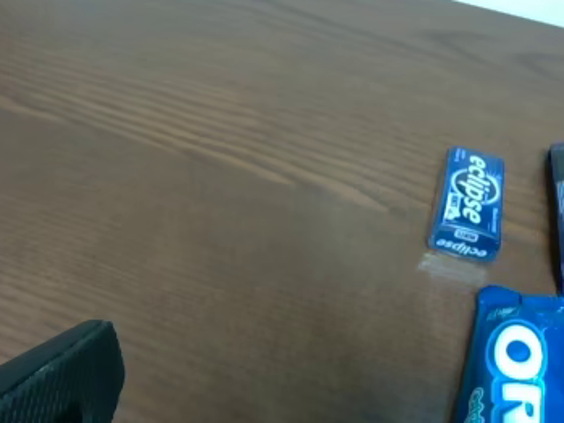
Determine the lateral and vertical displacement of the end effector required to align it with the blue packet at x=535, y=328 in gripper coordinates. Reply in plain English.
Go 8.0 centimeters to the right and 9.6 centimeters down.
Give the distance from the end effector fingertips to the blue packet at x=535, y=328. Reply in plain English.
Close to 16.5 centimeters.
